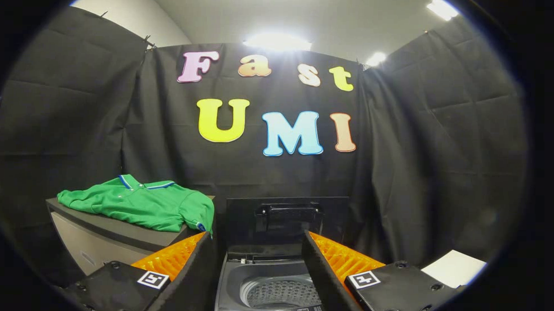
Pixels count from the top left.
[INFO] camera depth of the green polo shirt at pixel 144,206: 27 centimetres
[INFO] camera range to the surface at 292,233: 48 centimetres
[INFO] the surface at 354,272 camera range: 8 centimetres
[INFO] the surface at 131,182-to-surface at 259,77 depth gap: 71 centimetres
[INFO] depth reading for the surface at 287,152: 106 centimetres
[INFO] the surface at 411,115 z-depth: 89 centimetres
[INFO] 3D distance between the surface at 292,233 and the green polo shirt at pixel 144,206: 40 centimetres
